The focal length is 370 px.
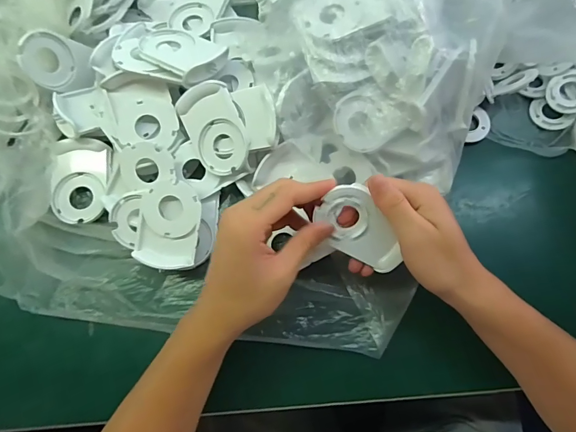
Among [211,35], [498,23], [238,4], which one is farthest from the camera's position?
[238,4]

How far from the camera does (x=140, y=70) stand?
1.145ft

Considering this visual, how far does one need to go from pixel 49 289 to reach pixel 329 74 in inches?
12.80

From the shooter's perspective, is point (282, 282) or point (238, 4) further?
point (238, 4)

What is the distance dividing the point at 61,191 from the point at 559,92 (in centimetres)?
51.8

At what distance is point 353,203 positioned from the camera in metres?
0.284

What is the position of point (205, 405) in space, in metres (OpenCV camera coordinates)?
(-0.066, 0.155, 0.318)

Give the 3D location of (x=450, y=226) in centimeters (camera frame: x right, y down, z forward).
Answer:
(11.8, 0.8, 25.8)

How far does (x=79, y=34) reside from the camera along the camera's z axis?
432mm

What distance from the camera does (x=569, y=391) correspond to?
0.254 m

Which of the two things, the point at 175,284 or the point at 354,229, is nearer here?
the point at 354,229

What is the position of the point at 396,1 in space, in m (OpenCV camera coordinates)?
(0.093, -0.182, 0.301)

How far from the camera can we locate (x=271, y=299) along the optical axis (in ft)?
0.880

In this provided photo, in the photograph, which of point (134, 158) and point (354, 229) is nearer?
point (354, 229)

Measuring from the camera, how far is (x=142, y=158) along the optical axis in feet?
1.193

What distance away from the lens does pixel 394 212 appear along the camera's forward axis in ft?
0.858

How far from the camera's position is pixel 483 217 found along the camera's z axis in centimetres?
35.2

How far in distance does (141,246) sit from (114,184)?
6.8cm

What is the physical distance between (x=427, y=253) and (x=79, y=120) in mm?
359

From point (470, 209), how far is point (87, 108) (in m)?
0.405

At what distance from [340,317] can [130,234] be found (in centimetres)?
21.4

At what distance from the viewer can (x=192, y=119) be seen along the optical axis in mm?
364

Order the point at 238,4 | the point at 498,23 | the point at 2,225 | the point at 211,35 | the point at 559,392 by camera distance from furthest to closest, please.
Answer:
the point at 238,4, the point at 211,35, the point at 2,225, the point at 498,23, the point at 559,392
